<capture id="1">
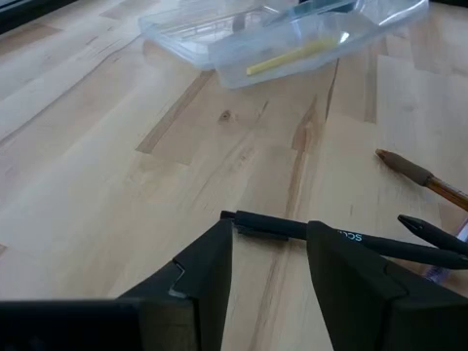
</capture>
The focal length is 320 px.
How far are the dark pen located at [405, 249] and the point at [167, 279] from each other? 163 millimetres
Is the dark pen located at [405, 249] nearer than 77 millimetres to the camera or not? nope
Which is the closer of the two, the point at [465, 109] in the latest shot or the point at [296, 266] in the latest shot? the point at [296, 266] in the latest shot
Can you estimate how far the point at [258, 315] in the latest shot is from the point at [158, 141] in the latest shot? 151 millimetres
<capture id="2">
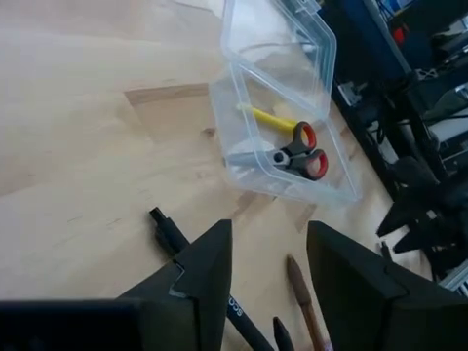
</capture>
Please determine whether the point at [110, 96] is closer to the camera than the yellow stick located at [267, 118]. yep
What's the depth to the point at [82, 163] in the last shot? 176 millimetres
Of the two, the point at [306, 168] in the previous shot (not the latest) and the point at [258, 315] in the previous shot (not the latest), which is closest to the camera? the point at [258, 315] in the previous shot (not the latest)
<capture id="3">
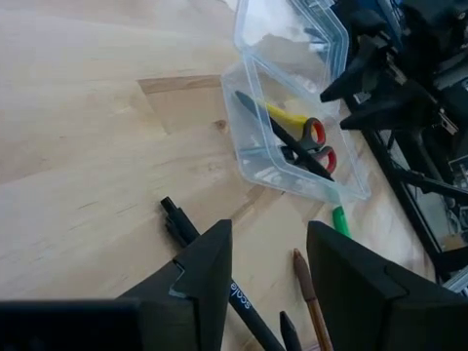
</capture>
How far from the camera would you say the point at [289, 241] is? 285 millimetres
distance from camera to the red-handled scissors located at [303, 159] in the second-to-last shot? 377 millimetres
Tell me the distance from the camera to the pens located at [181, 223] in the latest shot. 190 millimetres
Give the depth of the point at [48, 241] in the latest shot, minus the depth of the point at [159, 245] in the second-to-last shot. -51 millimetres
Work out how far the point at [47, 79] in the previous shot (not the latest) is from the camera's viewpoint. 183 millimetres
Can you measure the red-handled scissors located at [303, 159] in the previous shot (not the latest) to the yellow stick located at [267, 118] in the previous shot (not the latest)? 66 millimetres
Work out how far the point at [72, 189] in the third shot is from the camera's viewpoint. 157 millimetres
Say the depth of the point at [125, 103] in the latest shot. 206 millimetres
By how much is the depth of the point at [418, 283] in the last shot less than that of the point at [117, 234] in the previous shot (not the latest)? 111 millimetres
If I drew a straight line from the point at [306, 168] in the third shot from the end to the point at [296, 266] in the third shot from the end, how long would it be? 84 millimetres
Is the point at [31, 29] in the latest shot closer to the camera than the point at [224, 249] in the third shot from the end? nope
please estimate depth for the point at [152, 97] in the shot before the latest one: 245 millimetres
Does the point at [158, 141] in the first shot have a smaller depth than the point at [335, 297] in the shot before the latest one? nope
